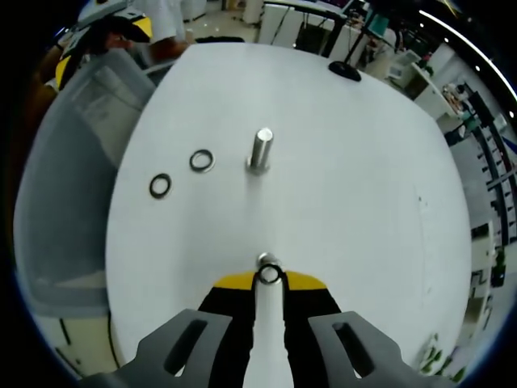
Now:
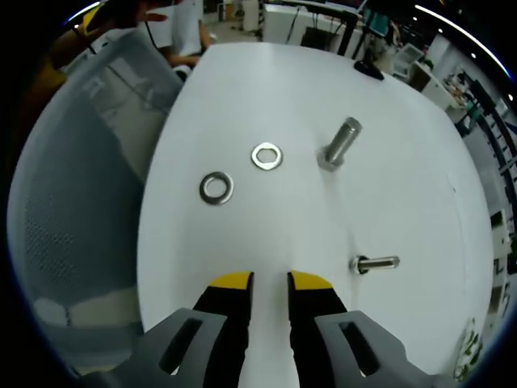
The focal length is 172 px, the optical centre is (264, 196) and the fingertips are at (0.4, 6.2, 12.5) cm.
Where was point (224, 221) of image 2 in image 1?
[165, 213]
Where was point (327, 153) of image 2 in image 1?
[252, 159]
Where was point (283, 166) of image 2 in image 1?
[215, 169]
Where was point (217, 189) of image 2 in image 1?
[161, 186]
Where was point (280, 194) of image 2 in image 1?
[207, 193]
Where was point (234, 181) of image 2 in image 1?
[174, 180]
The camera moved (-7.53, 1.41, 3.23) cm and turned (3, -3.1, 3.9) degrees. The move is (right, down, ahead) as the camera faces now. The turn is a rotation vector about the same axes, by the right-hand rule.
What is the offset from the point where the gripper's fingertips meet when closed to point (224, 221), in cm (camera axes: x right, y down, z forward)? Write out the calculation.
Same point in image 1: (165, 213)
Lens distortion: too large to triangulate
Estimated depth ≈ 15.9 cm
Right of the camera ≈ -3.9 cm
Down from the camera ≈ 2.3 cm
Offset = (right, down, depth) - fingertips = (-3.9, 2.3, 15.9) - (0.4, 6.2, 12.5) = (-4.3, -3.9, 3.4) cm
Would closing now pinch that exact spot? no
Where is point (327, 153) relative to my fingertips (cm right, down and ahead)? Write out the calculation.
Same point in image 1: (252, 159)
Lens distortion: too large to triangulate
Estimated depth ≈ 17.8 cm
Right of the camera ≈ 7.0 cm
Down from the camera ≈ -4.7 cm
Offset = (right, down, depth) - fingertips = (7.0, -4.7, 17.8) - (0.4, 6.2, 12.5) = (6.6, -10.9, 5.3) cm
Would closing now pinch that exact spot? no
